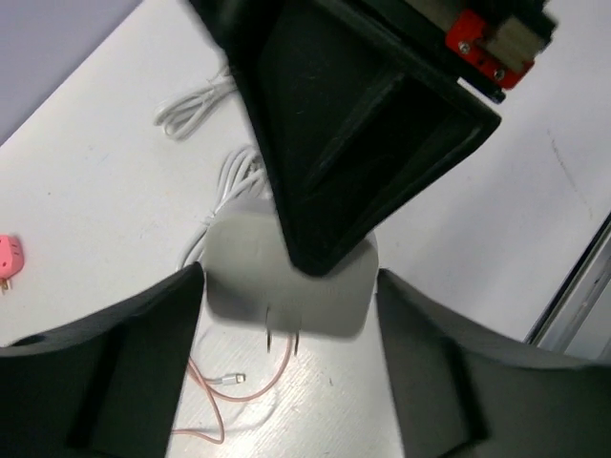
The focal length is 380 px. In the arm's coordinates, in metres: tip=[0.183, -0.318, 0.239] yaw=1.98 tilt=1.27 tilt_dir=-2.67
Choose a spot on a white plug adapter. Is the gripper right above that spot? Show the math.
White plug adapter: pixel (255, 286)
Going straight down, the gripper lands at: (289, 275)
Offset right in the picture ≈ -0.011 m
Offset up in the picture ≈ -0.006 m
Picture right, in the arm's axes = (cos(yaw), sin(yaw)) = (cos(1.98), sin(1.98)) = (-0.398, 0.917)
Picture up, in the arm's axes = (-sin(yaw), cos(yaw)) = (-0.917, -0.398)
Move = offset right × picture right + offset up × picture up = -0.011 × (-0.398, 0.917) + (-0.006) × (-0.917, -0.398) = (0.010, -0.008) m
Target = tip + move = (0.183, -0.318) + (0.010, -0.008) = (0.193, -0.326) m
Length of the move = √(0.010² + (-0.008)²) = 0.013 m
Lined up (within 0.02 m)? 0.013 < 0.02, so yes
